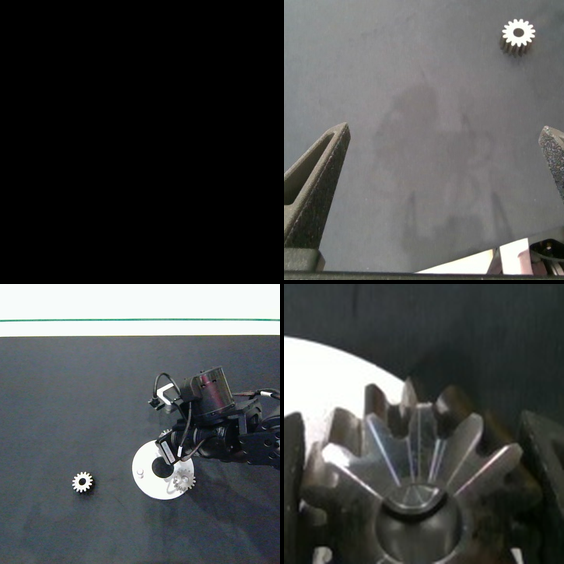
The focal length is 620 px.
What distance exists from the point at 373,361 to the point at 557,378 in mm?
45

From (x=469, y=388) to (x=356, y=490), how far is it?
0.202 ft

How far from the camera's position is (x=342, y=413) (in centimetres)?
11.0

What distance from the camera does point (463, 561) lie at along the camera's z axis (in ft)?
0.344

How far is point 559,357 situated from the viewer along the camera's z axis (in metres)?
0.158

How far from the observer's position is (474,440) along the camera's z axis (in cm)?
10.4

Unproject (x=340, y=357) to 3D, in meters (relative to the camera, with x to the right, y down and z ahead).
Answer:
(-0.020, -0.016, 0.149)

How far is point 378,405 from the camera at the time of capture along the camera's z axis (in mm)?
107

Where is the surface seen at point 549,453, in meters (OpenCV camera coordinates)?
(0.020, 0.005, 0.105)

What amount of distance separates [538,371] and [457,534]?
0.215 feet

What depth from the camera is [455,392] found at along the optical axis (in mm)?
110

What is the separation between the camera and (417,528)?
0.105 metres

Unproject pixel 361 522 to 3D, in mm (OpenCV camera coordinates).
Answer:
(-11, 17, 104)

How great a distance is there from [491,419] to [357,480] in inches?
0.99

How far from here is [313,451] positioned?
0.367 ft

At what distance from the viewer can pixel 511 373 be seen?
157 mm
